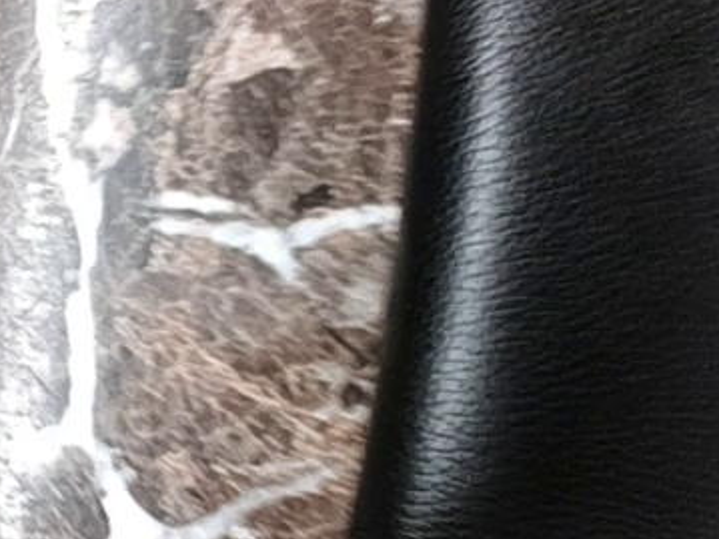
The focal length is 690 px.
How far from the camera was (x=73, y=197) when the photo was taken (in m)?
0.131

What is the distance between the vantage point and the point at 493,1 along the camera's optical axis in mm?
119

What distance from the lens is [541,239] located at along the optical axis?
0.120 m

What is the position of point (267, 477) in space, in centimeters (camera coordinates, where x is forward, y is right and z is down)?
(13.2, -1.8, 4.2)

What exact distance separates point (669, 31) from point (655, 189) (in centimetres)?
3.0

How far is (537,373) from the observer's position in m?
0.120

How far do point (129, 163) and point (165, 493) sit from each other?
67mm

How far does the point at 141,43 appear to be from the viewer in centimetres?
13.4

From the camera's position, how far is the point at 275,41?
0.138 m

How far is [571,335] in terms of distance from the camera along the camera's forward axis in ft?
0.396

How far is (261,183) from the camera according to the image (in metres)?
0.136

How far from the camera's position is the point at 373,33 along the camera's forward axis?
0.140 m

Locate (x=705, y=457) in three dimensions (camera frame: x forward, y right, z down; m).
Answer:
(0.125, 0.071, 0.037)

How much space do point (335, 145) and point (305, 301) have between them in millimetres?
32

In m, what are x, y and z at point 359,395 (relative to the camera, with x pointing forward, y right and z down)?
(0.136, 0.000, 0.025)

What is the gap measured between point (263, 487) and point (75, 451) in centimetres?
3.9

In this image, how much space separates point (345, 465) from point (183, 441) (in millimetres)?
33

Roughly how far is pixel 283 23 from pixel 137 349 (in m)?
0.074
